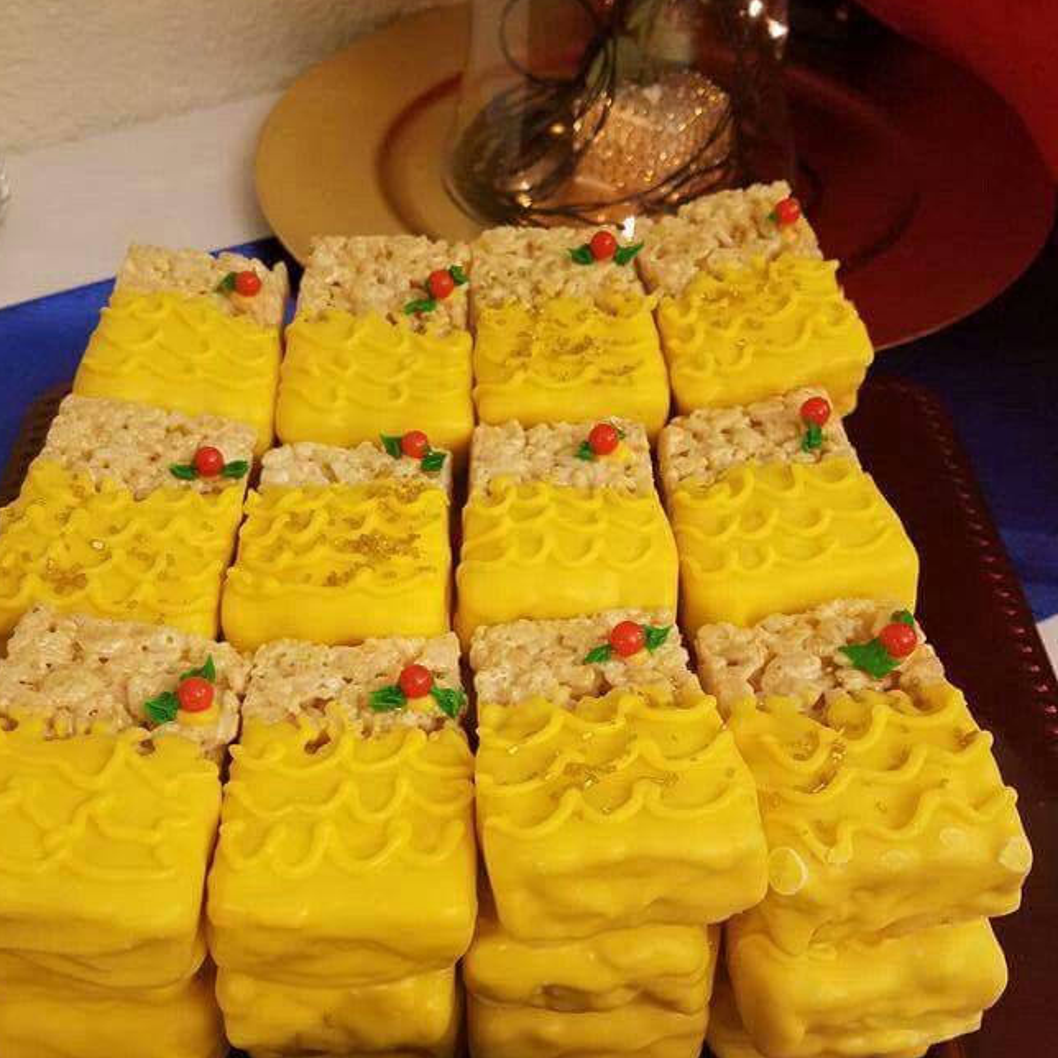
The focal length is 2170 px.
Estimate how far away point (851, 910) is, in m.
0.392
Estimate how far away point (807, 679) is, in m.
0.418
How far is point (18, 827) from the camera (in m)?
0.384
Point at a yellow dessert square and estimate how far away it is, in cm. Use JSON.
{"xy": [863, 782], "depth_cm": 39.4}
